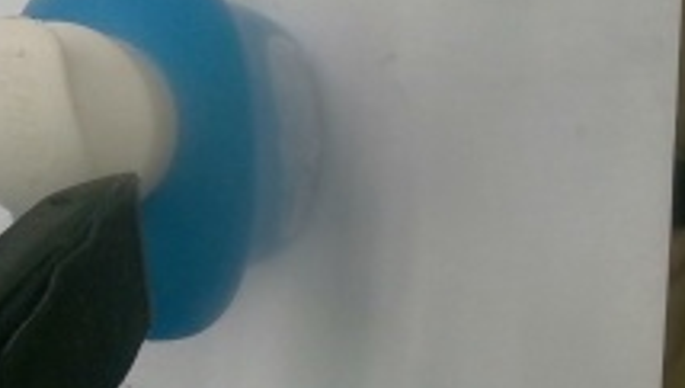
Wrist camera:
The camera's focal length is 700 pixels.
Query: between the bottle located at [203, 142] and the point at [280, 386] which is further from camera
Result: point at [280, 386]
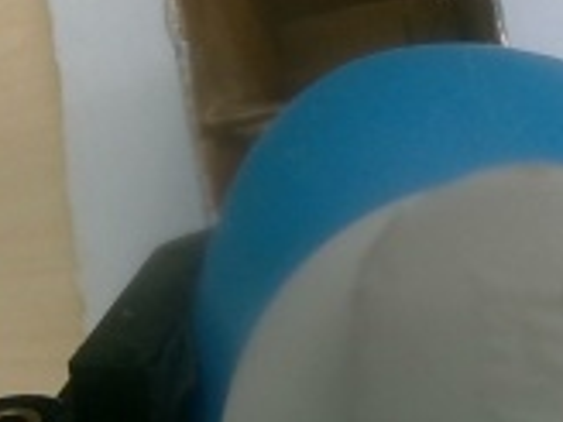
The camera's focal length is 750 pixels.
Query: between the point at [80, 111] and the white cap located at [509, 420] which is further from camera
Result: point at [80, 111]
